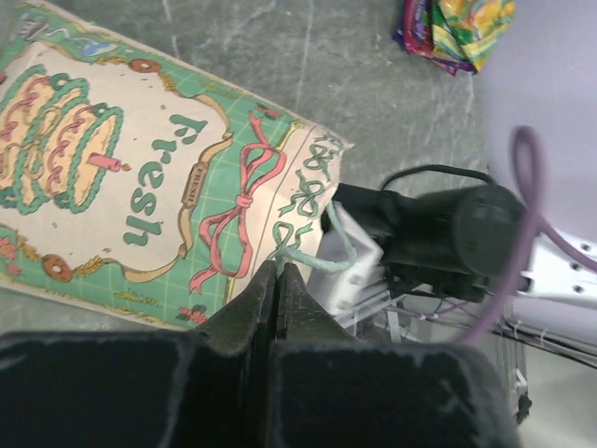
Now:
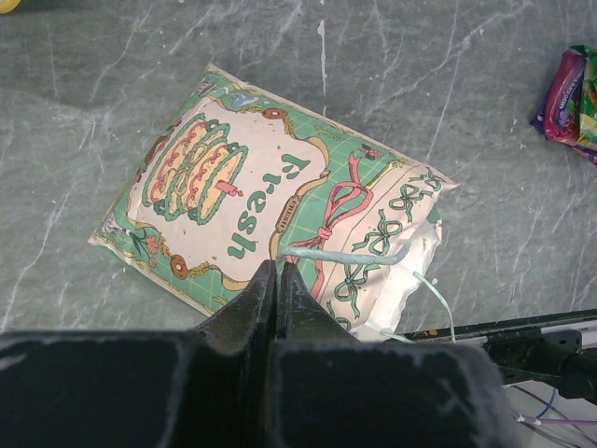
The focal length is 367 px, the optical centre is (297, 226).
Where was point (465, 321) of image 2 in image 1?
hidden
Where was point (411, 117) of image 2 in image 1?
[276, 41]
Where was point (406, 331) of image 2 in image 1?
hidden
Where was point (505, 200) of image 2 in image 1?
[381, 119]
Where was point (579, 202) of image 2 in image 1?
[443, 112]
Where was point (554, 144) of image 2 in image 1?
[416, 57]
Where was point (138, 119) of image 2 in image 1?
out of view
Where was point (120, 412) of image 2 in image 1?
on the gripper
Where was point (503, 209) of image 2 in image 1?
[381, 129]
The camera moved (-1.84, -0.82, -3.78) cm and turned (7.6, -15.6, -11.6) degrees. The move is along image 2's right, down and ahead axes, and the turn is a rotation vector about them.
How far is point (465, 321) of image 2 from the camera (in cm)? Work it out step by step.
Match in image 1: hidden, so can't triangulate
Depth by eye: about 55.8 cm
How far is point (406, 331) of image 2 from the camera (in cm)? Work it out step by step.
Match in image 1: hidden, so can't triangulate
Depth by eye: about 52.8 cm
